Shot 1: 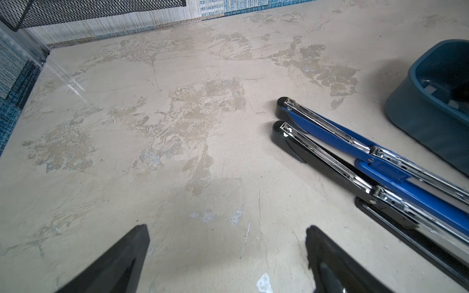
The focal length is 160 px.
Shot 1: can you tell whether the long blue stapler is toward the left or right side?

right

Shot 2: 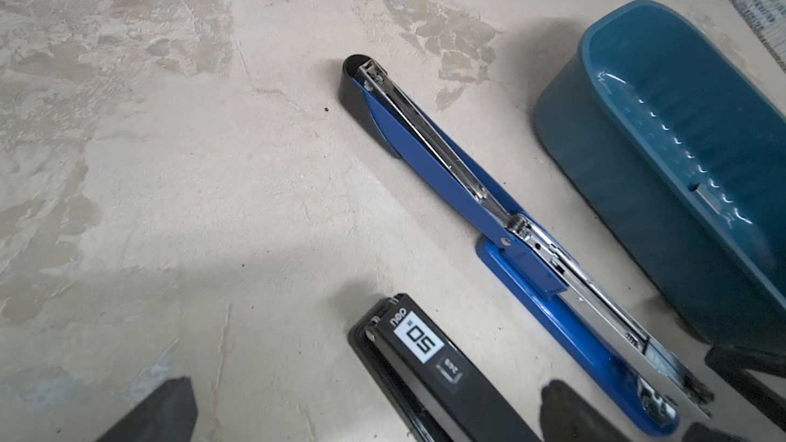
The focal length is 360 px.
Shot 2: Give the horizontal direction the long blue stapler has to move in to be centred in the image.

left

